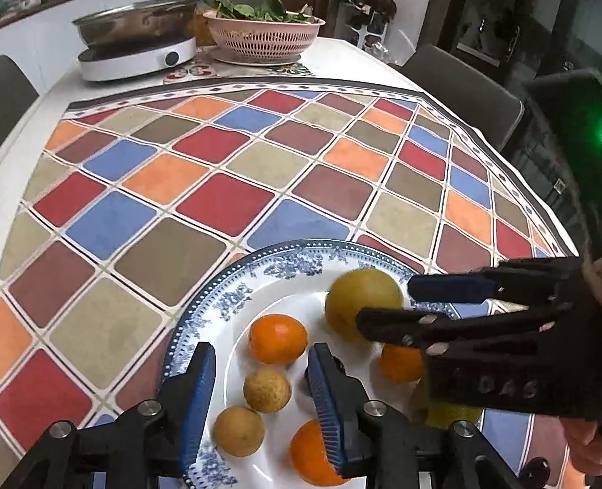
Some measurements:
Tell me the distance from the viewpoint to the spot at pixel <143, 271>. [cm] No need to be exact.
21 centimetres
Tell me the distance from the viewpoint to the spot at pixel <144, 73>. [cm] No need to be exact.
44 centimetres
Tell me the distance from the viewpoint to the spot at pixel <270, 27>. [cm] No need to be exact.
44 centimetres
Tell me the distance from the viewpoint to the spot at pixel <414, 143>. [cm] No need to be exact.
42 centimetres
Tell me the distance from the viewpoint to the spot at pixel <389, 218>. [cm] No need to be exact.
29 centimetres
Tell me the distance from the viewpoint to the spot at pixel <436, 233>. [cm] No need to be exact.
30 centimetres
